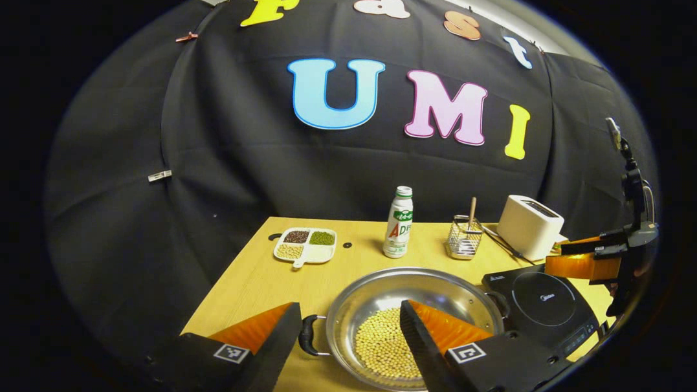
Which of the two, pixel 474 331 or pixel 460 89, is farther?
pixel 460 89

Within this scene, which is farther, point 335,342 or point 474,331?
point 335,342

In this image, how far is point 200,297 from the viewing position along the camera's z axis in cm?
55.9

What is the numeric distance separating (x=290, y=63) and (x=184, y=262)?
0.923 meters

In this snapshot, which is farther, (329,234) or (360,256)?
(329,234)

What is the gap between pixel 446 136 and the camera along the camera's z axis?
710mm

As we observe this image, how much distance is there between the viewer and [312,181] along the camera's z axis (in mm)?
736

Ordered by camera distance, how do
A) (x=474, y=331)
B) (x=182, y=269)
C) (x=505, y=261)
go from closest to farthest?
(x=474, y=331), (x=505, y=261), (x=182, y=269)

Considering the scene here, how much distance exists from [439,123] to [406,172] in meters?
0.257

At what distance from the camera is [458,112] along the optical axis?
0.673 metres

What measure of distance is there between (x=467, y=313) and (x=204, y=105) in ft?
3.428

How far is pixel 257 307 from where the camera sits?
1.048ft

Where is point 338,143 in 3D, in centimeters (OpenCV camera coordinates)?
(-3.6, -21.1, 70.7)

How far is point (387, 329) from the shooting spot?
0.943ft

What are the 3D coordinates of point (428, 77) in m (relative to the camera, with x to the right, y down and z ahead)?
(0.302, -0.520, 0.629)

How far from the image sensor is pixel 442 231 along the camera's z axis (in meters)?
0.650

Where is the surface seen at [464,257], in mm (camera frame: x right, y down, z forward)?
(321, 185, 481)

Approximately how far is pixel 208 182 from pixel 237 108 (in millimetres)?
328

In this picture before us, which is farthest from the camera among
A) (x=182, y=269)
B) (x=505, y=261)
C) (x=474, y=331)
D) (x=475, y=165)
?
(x=475, y=165)

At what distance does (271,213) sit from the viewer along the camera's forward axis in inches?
29.25

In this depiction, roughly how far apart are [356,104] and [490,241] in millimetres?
705

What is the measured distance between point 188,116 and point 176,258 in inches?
24.51

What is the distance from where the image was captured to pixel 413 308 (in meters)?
0.123
